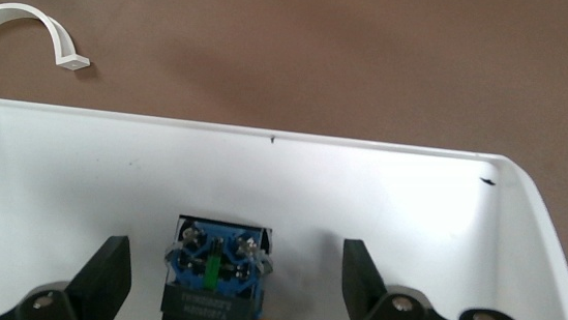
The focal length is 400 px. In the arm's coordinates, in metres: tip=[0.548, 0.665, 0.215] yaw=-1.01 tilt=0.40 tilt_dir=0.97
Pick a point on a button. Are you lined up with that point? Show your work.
Button: pixel (234, 280)
Going straight down, the gripper lands at: (240, 251)
Offset right in the image ≈ 0.002 m
Offset up in the image ≈ -0.008 m
Image right, in the arm's axes = (cos(yaw), sin(yaw)) = (cos(-1.01), sin(-1.01)) = (0.532, -0.847)
Image up, in the arm's axes = (-sin(yaw), cos(yaw)) = (0.847, 0.532)
Move = offset right × image right + offset up × image up = 0.002 × (0.532, -0.847) + (-0.008) × (0.847, 0.532) = (-0.006, -0.006) m
Goal = tip + move = (0.548, 0.665) + (-0.006, -0.006) = (0.542, 0.659) m
Distance to move = √((-0.006)² + (-0.006)²) = 0.008 m
Lined up (within 0.02 m)? 0.008 < 0.02, so yes
